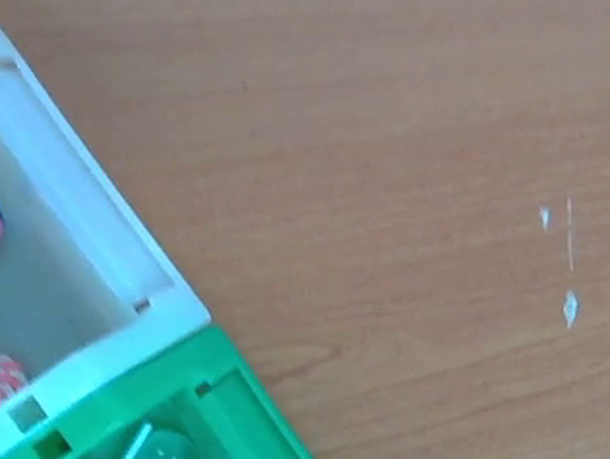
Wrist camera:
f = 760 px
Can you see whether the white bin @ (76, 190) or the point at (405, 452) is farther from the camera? It would be the point at (405, 452).
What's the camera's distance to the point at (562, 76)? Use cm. The camera is 33.2 cm from the point at (562, 76).
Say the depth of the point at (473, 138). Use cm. Around 31.3 cm.
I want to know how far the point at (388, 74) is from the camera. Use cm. It's about 31.3 cm away.
